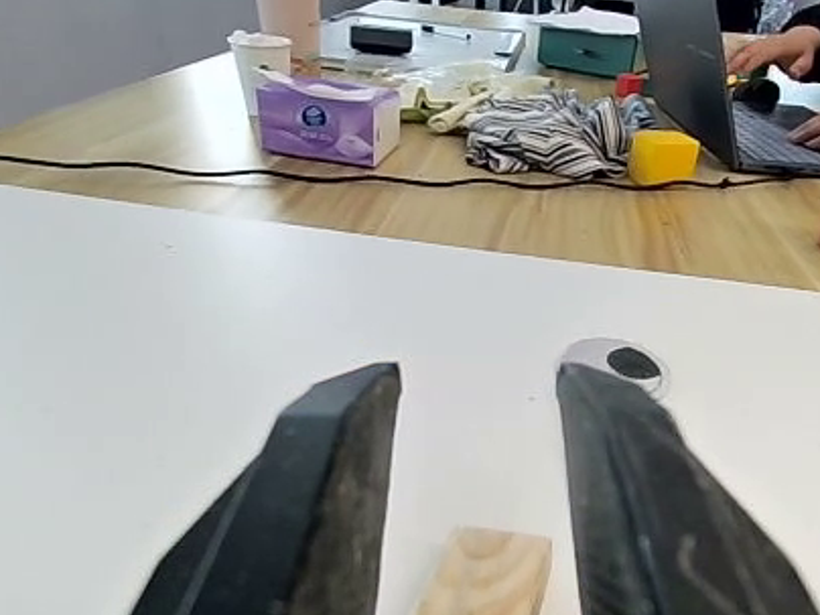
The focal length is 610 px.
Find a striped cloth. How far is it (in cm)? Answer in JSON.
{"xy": [555, 132], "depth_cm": 60.8}
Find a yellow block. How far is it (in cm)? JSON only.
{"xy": [662, 157], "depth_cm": 59.1}
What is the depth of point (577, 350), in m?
0.33
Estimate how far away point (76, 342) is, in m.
0.31
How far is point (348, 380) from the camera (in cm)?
8.6
